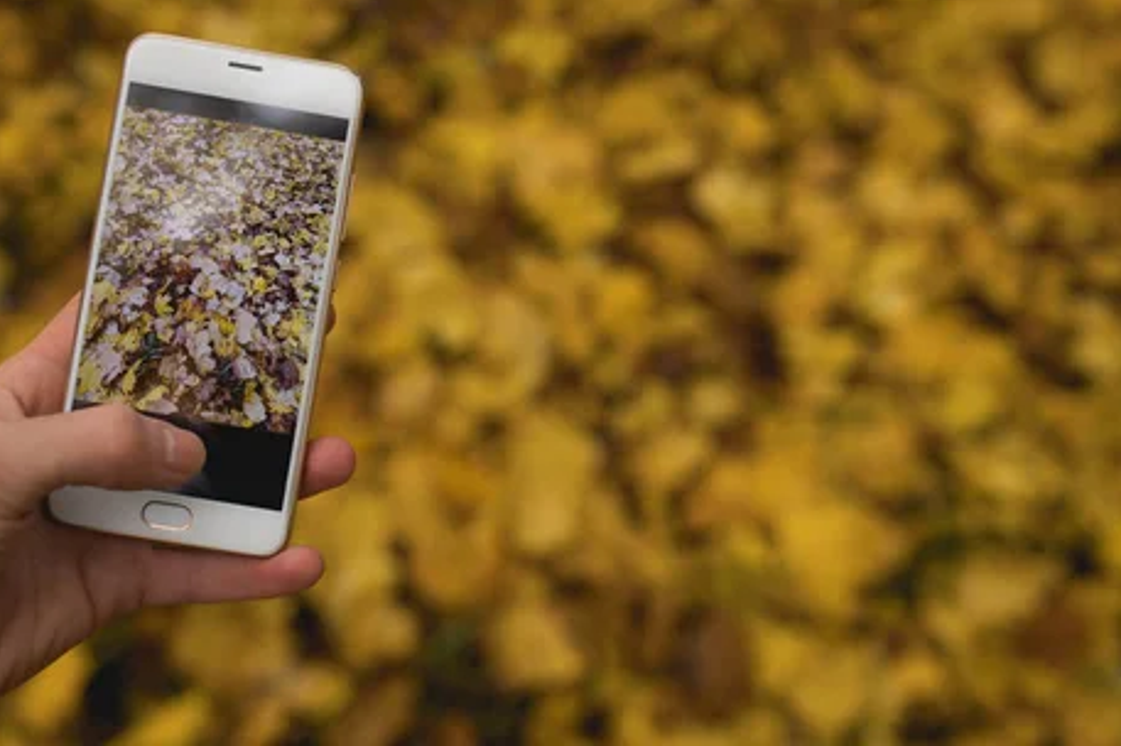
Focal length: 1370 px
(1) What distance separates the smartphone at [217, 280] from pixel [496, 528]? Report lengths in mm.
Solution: 160 mm.
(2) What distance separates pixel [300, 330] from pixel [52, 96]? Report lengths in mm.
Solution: 215 mm.
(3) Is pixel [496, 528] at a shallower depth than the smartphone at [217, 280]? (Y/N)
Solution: N.
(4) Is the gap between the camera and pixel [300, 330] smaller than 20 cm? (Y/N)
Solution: N.
